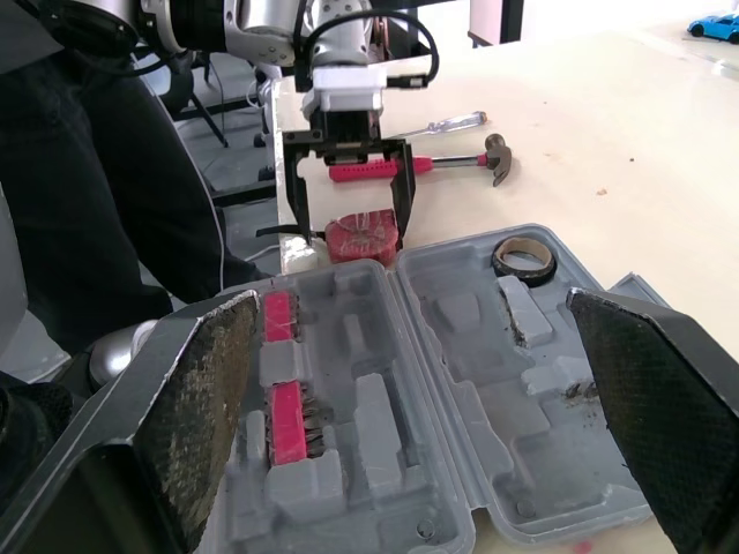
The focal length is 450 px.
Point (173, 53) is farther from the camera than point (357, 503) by 140 mm.
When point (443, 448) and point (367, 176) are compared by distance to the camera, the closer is point (443, 448).
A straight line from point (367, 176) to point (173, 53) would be 194 mm long.
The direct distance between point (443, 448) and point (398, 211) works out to 197 mm.
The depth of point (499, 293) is 298 mm.
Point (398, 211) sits 358 mm from the camera.
